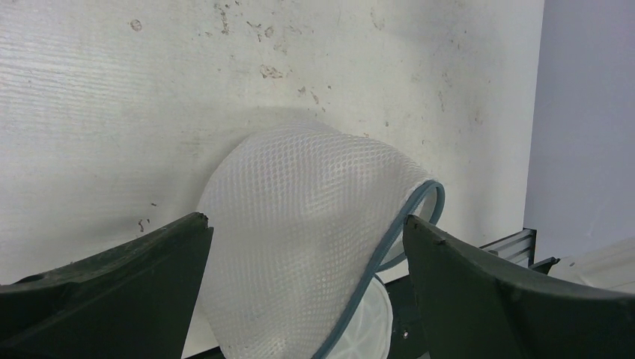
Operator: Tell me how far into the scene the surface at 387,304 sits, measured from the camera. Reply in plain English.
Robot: Its depth is about 38.8 centimeters.
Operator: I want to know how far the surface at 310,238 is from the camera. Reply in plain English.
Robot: I'd estimate 20.1 centimeters.
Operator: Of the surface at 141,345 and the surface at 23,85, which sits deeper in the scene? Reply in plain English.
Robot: That would be the surface at 23,85.
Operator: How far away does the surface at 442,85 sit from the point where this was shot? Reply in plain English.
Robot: Roughly 43.7 centimeters.
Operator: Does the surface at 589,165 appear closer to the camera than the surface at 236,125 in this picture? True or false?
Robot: false
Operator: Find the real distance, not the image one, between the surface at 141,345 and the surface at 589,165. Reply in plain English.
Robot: Around 81.7 centimeters.
